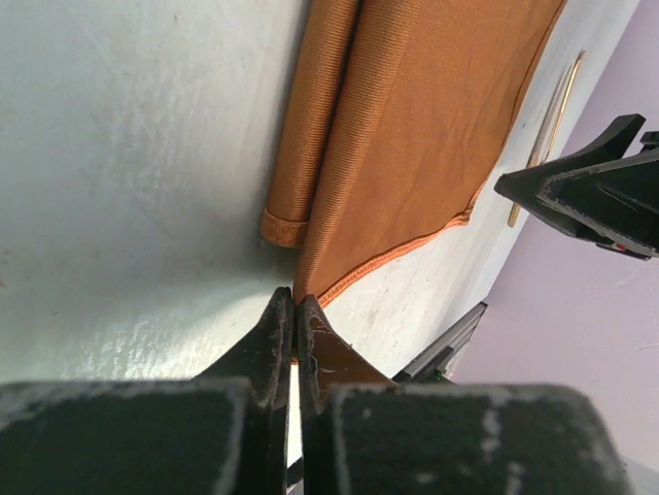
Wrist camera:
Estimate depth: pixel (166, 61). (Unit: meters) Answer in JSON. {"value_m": 0.085}
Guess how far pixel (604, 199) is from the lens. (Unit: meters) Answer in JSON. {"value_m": 0.288}
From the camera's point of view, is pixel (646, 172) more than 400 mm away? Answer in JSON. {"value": false}
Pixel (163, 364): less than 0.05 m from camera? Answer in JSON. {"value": false}
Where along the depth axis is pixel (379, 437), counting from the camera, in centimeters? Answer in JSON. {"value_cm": 3.2}
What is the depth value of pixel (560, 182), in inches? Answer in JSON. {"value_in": 11.3}
